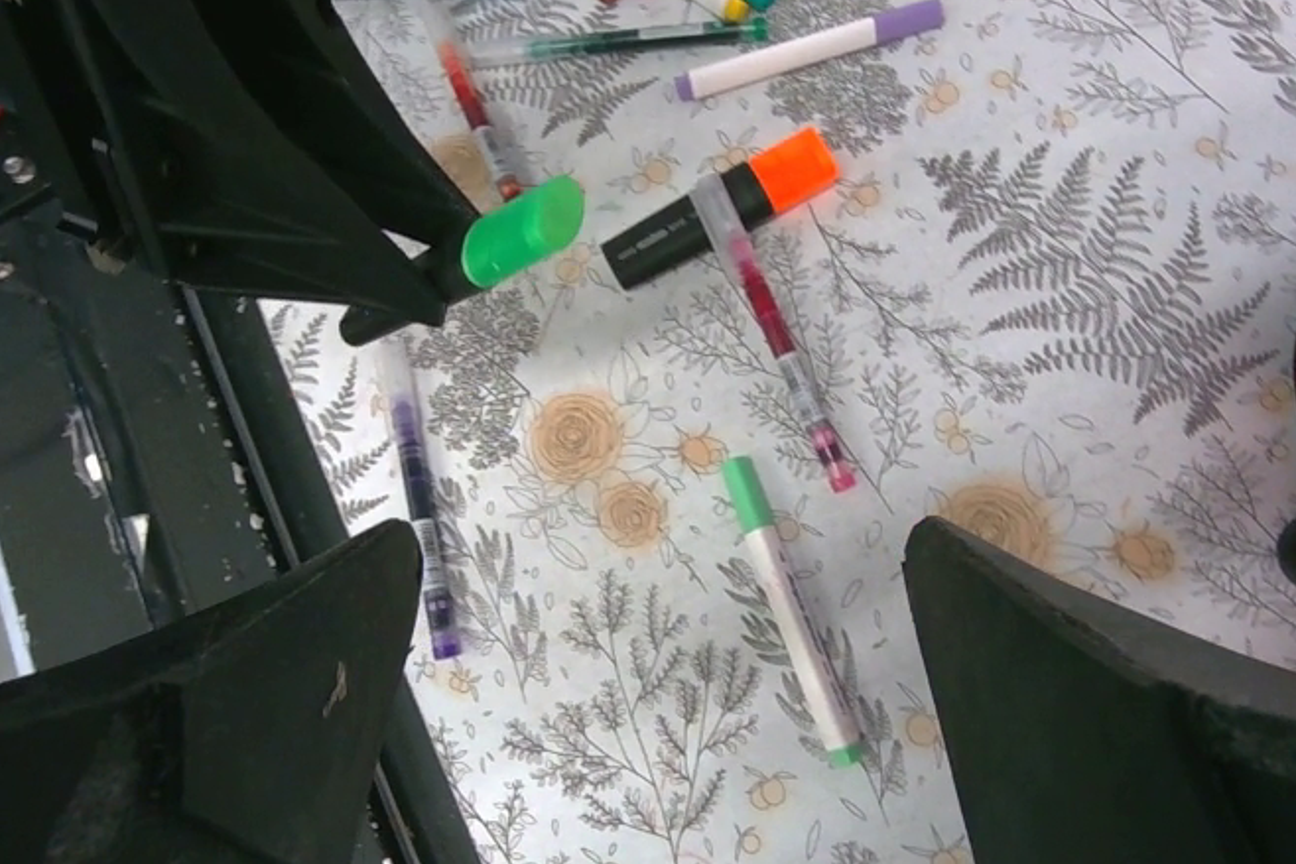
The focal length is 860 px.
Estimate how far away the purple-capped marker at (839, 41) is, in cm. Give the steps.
Physical size ~ 12.4 cm
Endpoints: (676, 90), (942, 11)
Apparent size = sqrt((942 - 676)**2 + (90 - 11)**2) = 277 px
Distance from the camera = focal length * physical size / apparent size = 860 * 12.4 / 277 = 38.5 cm
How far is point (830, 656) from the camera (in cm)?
32.8
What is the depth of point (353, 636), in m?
0.117
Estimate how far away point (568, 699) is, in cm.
34.0
